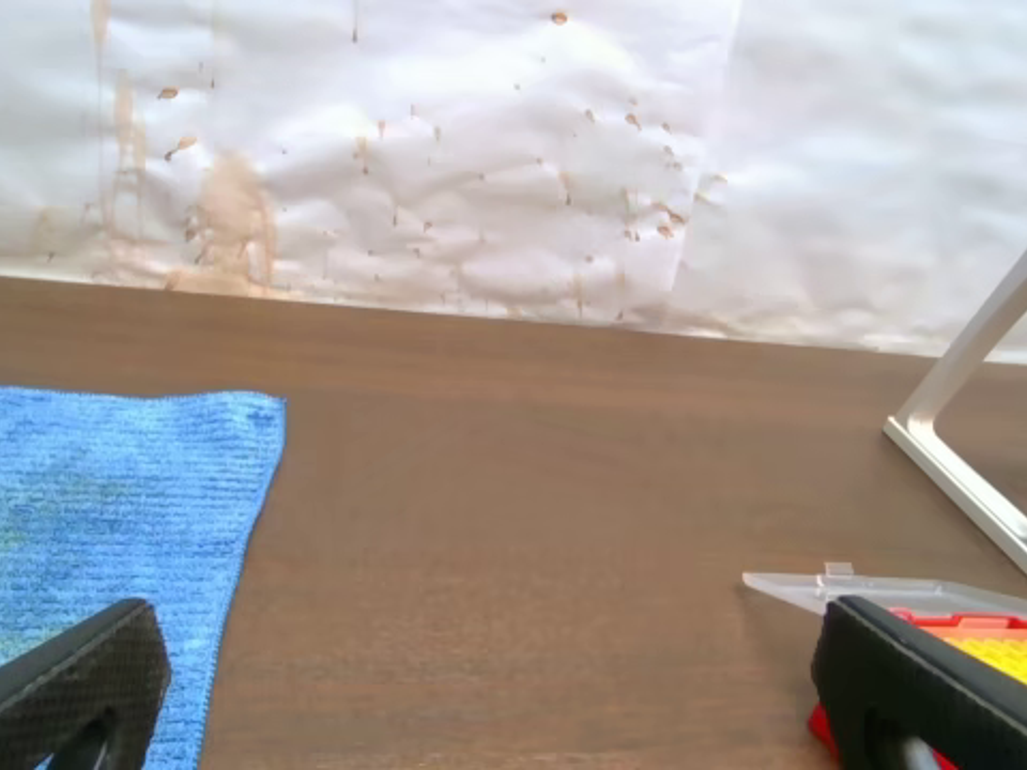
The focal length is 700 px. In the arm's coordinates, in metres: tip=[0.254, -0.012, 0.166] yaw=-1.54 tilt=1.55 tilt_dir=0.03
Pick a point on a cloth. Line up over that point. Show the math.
Cloth: at (13, 505)
Going straight down, the gripper lands: below the image
Offset right in the image ≈ -0.220 m
Offset up in the image ≈ 0.191 m
Image right, in the arm's axes = (cos(yaw), sin(yaw)) = (cos(-1.54), sin(-1.54)) = (0.031, -1.000)
Image up, in the arm's axes = (-sin(yaw), cos(yaw)) = (1.000, 0.031)
Move = offset right · image right + offset up · image up = -0.220 · (0.031, -1.000) + 0.191 · (1.000, 0.031) = (0.184, 0.226) m
New position = tip + move = (0.254, -0.012) + (0.184, 0.226) = (0.438, 0.214) m
Length of the move = √(0.184² + 0.226²) = 0.291 m
Already lined up (within 0.02 m)? 0.291 ≥ 0.02, so no
